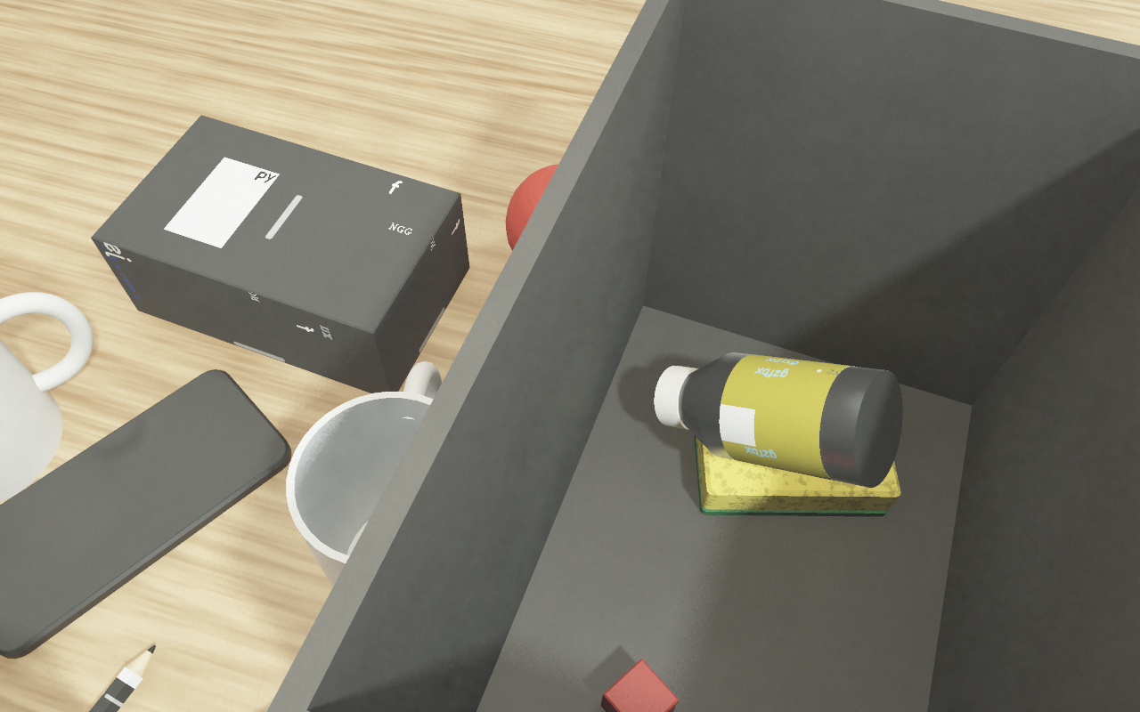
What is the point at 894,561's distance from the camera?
0.434 meters

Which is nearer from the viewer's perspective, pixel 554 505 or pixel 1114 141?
pixel 1114 141

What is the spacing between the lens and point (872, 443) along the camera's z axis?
373mm

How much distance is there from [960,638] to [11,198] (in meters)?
0.582

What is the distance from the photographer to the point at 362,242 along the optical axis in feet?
1.508

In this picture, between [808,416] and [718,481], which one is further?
[718,481]

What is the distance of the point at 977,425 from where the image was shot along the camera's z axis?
46.1cm

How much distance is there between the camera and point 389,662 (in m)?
0.237

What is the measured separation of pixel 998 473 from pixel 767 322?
0.140 m

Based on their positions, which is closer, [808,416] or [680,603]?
[808,416]

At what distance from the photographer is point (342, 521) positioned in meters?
0.414

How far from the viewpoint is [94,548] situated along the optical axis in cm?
42.6

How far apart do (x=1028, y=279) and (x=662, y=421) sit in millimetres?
176

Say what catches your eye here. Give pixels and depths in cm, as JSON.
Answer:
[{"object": "bottle", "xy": [789, 414], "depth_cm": 37.7}, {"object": "box", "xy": [290, 253], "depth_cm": 45.5}]

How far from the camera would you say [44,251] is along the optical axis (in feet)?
1.758

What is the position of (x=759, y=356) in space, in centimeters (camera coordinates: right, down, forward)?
(8.6, 0.0, 41.0)

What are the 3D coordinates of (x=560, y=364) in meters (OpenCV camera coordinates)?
(-0.003, 0.003, 0.335)

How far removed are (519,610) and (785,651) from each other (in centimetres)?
12.2
